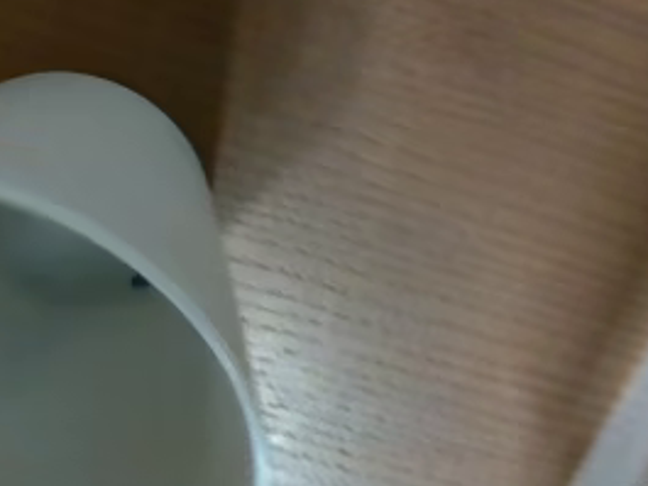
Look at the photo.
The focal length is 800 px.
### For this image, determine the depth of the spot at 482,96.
16.2 cm

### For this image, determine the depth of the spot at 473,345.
18.7 cm

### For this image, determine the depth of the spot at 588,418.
19.9 cm

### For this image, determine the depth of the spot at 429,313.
18.2 cm

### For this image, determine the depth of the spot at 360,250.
17.4 cm

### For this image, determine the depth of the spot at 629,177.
17.3 cm

